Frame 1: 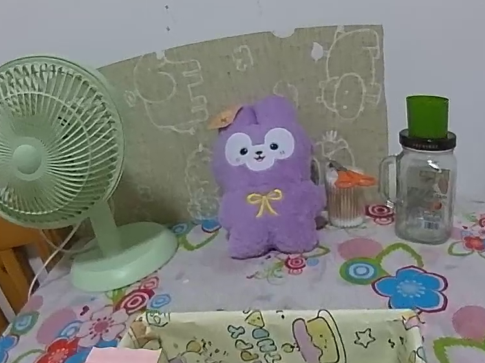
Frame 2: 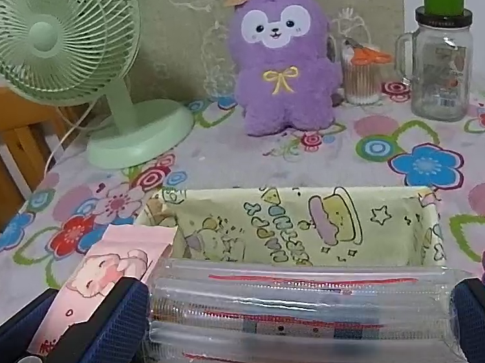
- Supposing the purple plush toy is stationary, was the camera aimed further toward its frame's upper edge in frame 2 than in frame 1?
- no
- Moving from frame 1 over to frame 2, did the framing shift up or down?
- down
